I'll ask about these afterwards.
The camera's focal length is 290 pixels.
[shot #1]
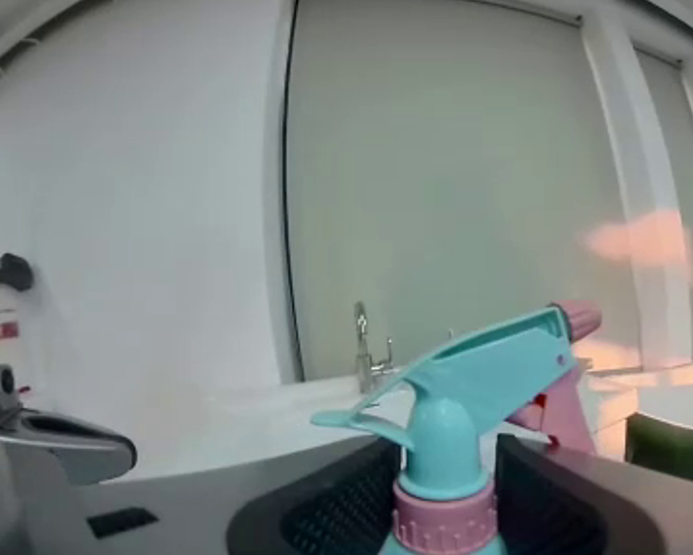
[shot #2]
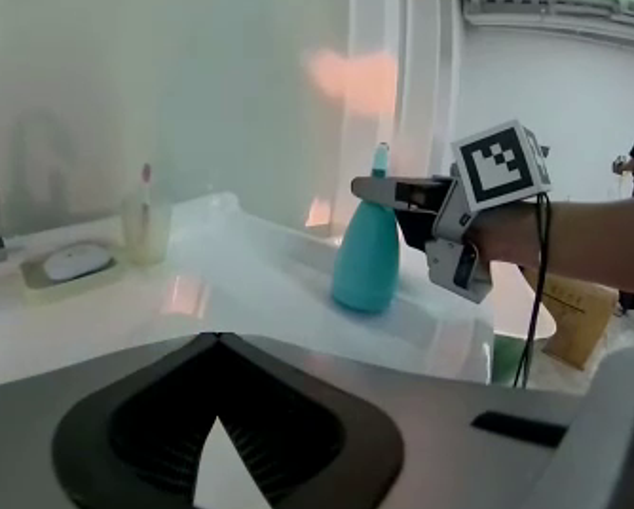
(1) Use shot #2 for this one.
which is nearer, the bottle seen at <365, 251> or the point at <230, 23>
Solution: the bottle seen at <365, 251>
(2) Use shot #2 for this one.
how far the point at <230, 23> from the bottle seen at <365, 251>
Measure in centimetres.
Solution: 65.0 centimeters
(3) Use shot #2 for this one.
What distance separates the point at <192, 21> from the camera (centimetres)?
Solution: 46.0 centimeters
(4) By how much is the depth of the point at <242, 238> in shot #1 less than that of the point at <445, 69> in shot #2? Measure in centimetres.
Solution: 160.3 centimeters
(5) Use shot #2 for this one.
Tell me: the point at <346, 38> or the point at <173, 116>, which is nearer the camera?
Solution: the point at <173, 116>
